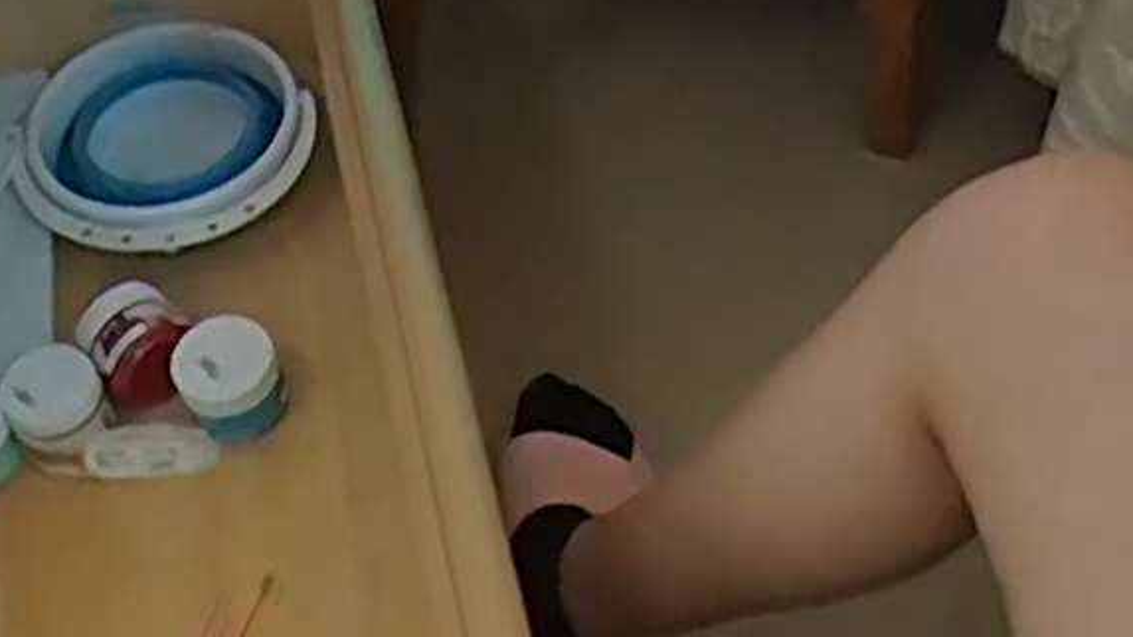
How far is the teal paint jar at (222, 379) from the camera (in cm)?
83.9
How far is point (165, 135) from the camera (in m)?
0.919
